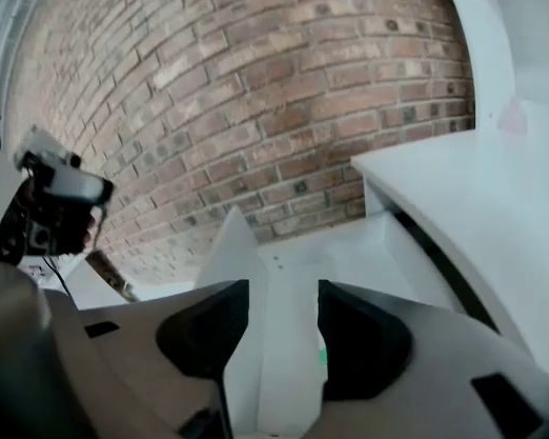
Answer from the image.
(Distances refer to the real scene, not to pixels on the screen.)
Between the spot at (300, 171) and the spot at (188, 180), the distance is 32.8 cm.
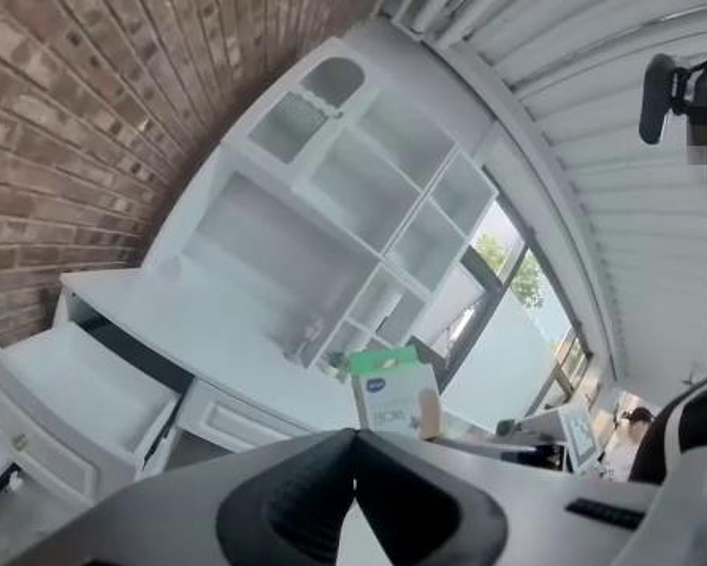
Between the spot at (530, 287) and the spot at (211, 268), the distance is 266.8 cm.
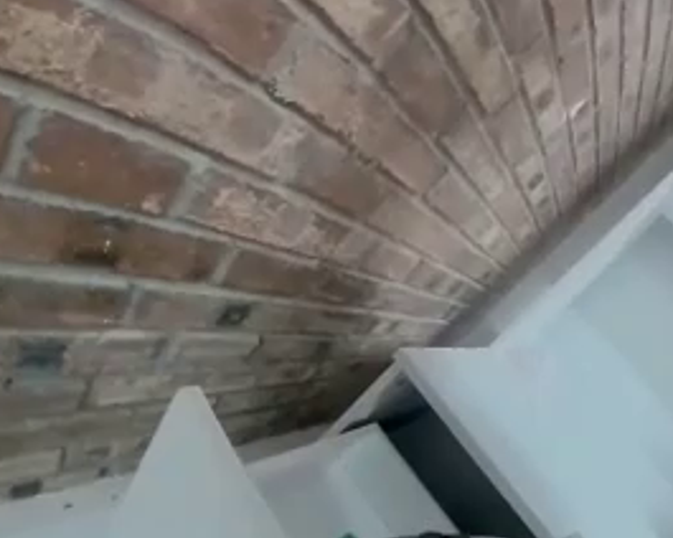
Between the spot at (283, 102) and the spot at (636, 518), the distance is 86.5 cm.
